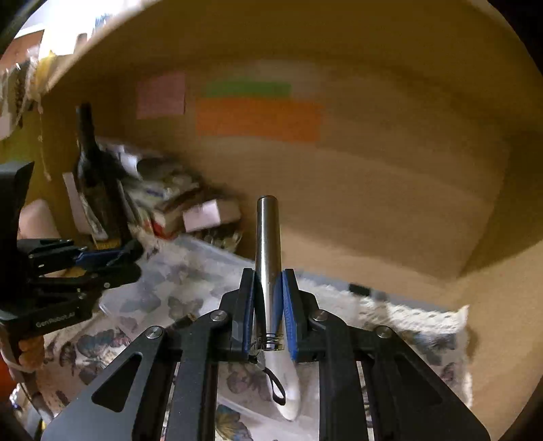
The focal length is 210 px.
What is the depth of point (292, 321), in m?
0.078
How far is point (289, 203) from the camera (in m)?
0.336
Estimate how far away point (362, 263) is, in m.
0.335
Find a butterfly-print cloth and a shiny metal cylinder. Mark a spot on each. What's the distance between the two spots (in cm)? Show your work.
Butterfly-print cloth: pixel (185, 277), depth: about 31.2 cm
Shiny metal cylinder: pixel (268, 299), depth: about 10.3 cm
Offset across the image: about 13.9 cm
Depth offset = 31.2 - 10.3 = 20.9 cm
Total distance = sqrt(offset across the image^2 + depth offset^2) = sqrt(13.9^2 + 20.9^2) = 25.1 cm
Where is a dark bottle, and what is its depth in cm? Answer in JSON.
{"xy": [89, 172], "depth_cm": 21.9}
